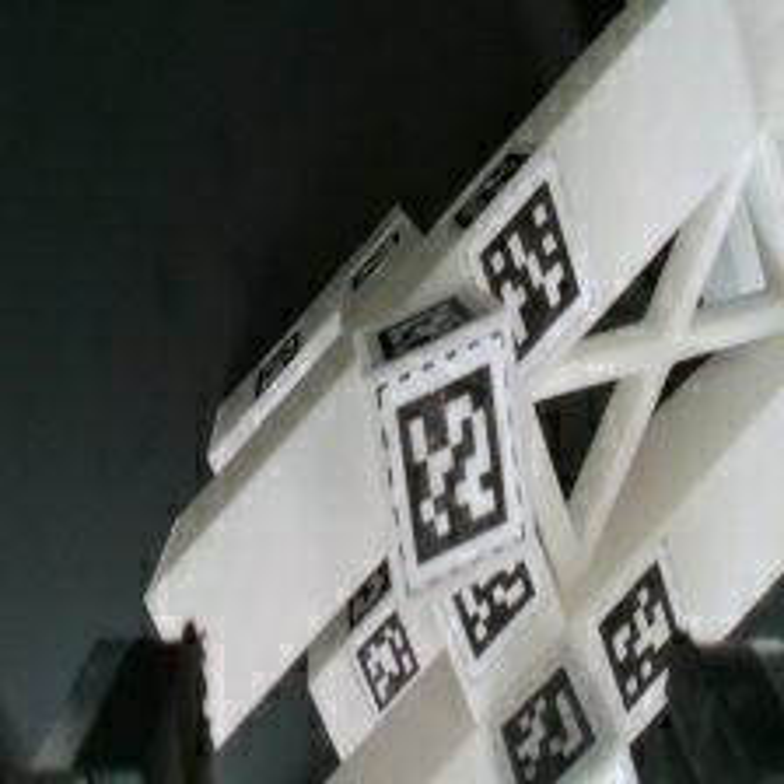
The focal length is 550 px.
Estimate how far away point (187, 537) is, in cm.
15.0
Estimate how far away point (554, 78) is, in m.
0.23
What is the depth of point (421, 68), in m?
0.23
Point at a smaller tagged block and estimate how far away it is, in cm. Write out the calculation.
Location: (449, 425)
Edge pixels: (382, 448), (521, 430)
Apparent size = √((521 − 382)² + (448 − 430)²) = 140 px
Actual size ≈ 2.9 cm
Distance = focal length × actual size ÷ apparent size = 550 × 2.9 ÷ 140 = 11.4 cm
